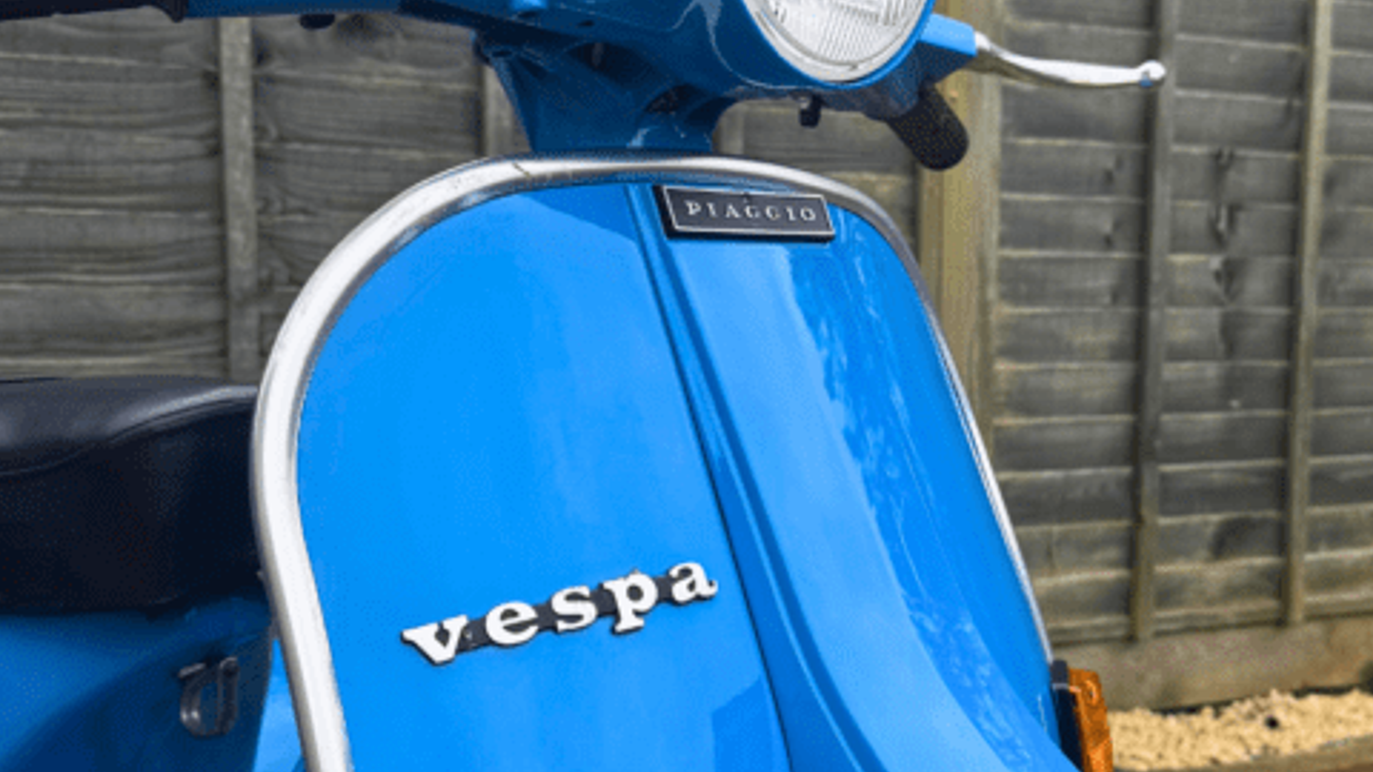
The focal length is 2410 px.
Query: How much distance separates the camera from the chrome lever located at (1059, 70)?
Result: That's 115.0 centimeters.
